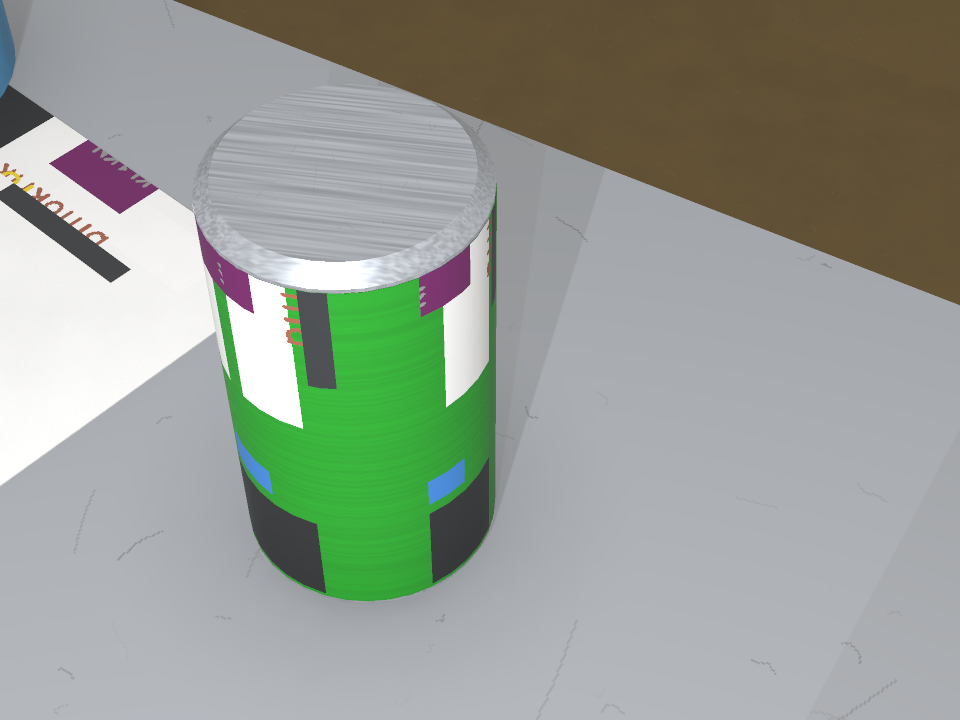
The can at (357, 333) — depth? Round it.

That's 13 inches.

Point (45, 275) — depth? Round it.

That's 20 inches.

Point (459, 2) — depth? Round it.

That's 71 inches.

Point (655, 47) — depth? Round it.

That's 69 inches.

